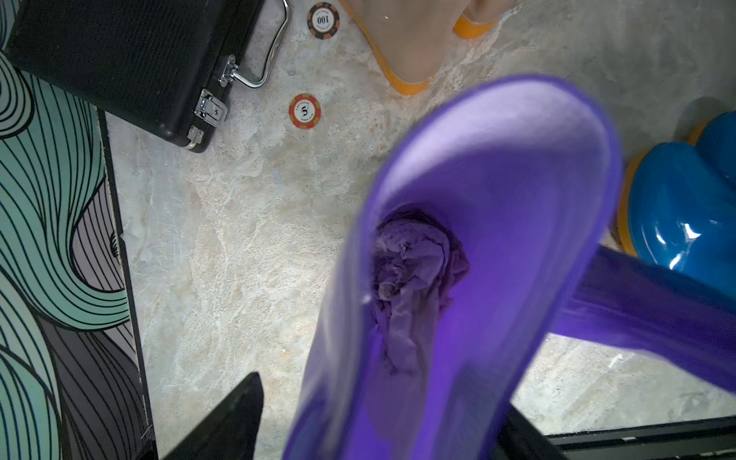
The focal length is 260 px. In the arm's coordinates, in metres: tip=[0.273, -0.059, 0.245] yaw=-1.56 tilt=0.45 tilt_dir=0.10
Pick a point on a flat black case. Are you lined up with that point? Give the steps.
Flat black case: at (131, 59)
Spot straight below the gripper: (372, 271)
Gap right in the image ≈ -0.253 m
Gap up in the image ≈ 0.222 m
Image right, in the arm's axes = (cos(yaw), sin(yaw)) = (cos(-1.56), sin(-1.56)) = (0.011, -1.000)
Image up, in the arm's axes = (-sin(yaw), cos(yaw)) = (1.000, 0.011)
Move = gap right × image right + gap up × image up = -0.253 × (0.011, -1.000) + 0.222 × (1.000, 0.011) = (0.219, 0.255) m
New position = tip + move = (0.273, -0.059) + (0.219, 0.255) = (0.492, 0.196) m
Distance to move = √(0.219² + 0.255²) = 0.336 m
Lined up (within 0.02 m)? 0.336 ≥ 0.02, so no
